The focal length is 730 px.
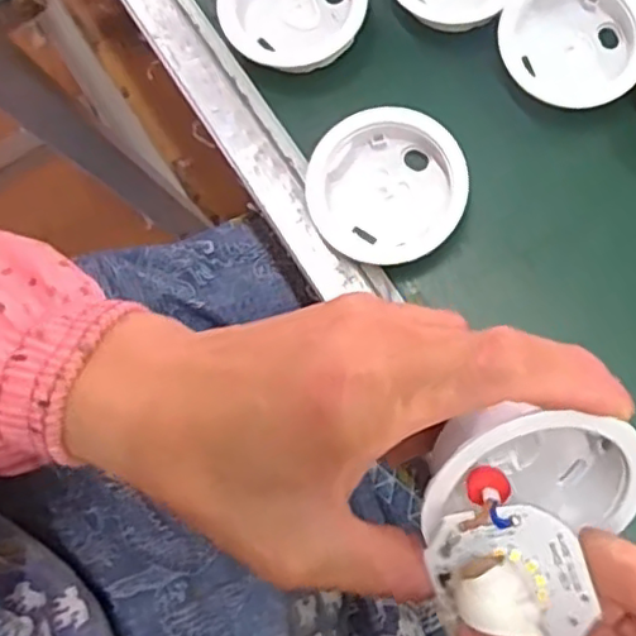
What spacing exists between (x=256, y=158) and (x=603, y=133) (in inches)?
6.75

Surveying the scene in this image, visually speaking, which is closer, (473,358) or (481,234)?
(473,358)

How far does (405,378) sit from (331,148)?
164 millimetres

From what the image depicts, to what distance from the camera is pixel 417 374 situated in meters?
0.203

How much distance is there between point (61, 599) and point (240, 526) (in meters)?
0.117

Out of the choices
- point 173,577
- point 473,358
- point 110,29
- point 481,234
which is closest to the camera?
point 473,358

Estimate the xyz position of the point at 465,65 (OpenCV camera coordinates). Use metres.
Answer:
(0.075, -0.129, 0.351)

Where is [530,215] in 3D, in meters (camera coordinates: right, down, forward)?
(0.105, -0.051, 0.346)

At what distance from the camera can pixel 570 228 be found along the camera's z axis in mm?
340

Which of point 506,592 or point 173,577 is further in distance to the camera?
point 173,577

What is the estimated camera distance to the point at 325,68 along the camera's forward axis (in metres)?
0.367

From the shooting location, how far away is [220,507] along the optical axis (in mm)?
237

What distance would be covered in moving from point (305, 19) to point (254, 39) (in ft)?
0.092

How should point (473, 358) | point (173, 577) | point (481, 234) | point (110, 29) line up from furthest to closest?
point (110, 29)
point (173, 577)
point (481, 234)
point (473, 358)

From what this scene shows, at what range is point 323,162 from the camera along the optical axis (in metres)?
0.338

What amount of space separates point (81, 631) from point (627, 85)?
1.055ft

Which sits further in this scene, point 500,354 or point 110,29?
point 110,29

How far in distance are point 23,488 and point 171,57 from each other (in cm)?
21.5

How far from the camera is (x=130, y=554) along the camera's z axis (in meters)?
0.397

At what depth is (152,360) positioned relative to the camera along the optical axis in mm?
254

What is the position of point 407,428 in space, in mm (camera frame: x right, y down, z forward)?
(26, 29, 210)

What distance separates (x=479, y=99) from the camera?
352mm

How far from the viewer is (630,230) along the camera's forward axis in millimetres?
332
